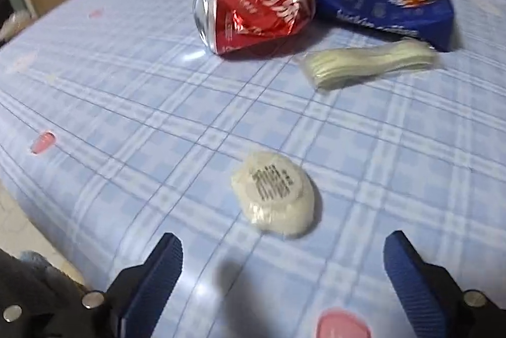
**Question:** Please tell me the depth of the white round packet located at (275,194) as seen from the camera. No need to be exact.
**Answer:** Roughly 15 centimeters from the viewpoint.

**Question:** How wide do my fingers need to spread to hold the white round packet located at (275,194)? No need to be exact.
**Answer:** Roughly 5 centimeters.

**Question:** Quick one: depth of the blue checked table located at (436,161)? No need to be exact.
**Answer:** Maybe 18 centimeters.

**Question:** depth of the crushed red can
No need to be exact.
**Answer:** 24 centimeters from the camera.

**Question:** Work out how far the dark blue packet located at (386,4) is from the camera's viewpoint. No need to be exact.
**Answer:** It's roughly 30 centimeters from the lens.

